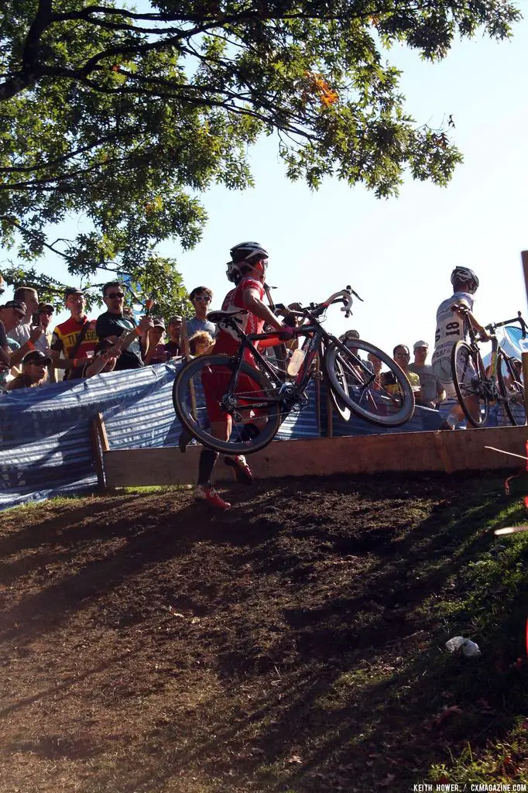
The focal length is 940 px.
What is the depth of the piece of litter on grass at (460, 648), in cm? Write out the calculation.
Edge pixels: (446, 642), (480, 652)
Actual span ≈ 22.3 cm
Span in the image = sqrt((480 - 446)^2 + (652 - 642)^2) = 35 px
Depth = focal length * actual span / span in the image = 940 * 22.3 / 35 = 598.9 cm
